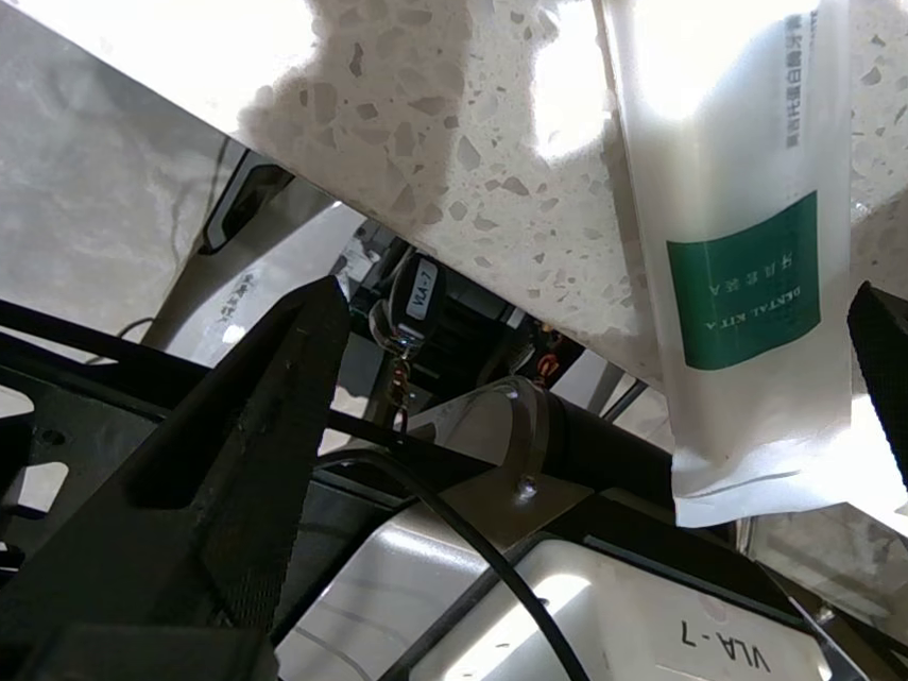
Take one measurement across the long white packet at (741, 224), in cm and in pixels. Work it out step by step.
Physical size ≈ 3.7 cm
Edge pixels: (641, 240), (848, 209)
Size in pixels = √((848 - 641)² + (240 - 209)²) = 209 px
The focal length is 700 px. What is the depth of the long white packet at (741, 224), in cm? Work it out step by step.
Distance = focal length · physical size / size in pixels = 700 · 3.7 / 209 = 12.4 cm
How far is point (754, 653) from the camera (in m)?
0.337
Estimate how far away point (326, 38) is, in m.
0.100
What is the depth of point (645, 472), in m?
0.424
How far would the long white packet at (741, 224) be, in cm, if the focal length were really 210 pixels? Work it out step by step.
Distance = focal length · physical size / size in pixels = 210 · 3.7 / 209 = 3.7 cm
